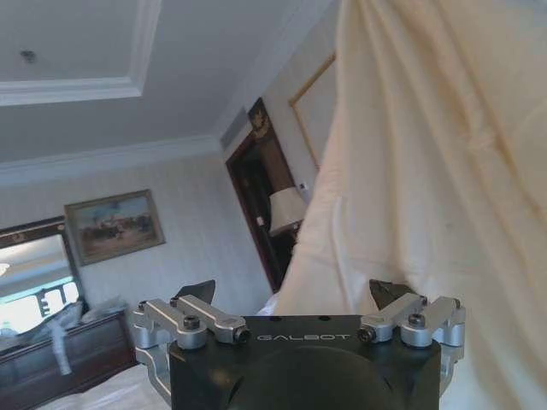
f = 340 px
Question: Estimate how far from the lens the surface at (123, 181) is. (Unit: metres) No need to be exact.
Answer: I'd estimate 3.51 m.

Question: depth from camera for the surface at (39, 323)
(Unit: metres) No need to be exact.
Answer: About 2.56 m.

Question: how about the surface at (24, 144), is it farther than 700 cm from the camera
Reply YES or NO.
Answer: NO.

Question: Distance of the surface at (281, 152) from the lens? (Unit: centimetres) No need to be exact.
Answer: About 307 cm from the camera.

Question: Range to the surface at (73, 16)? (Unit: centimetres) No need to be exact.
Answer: About 202 cm from the camera.

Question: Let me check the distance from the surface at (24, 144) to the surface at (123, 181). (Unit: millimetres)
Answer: It's about 898 mm.

